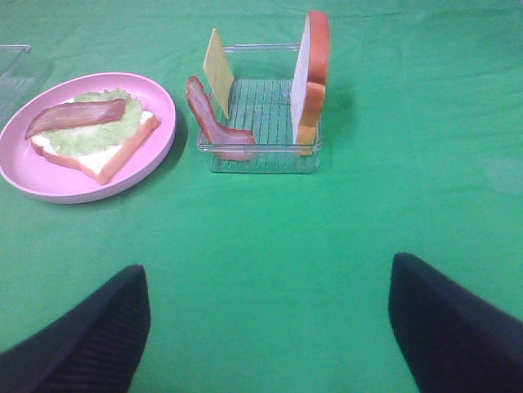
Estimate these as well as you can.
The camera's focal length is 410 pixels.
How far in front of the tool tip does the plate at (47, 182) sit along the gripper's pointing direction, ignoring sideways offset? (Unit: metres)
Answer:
0.344 metres
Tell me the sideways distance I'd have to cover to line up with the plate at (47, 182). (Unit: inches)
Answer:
left 9.4 inches
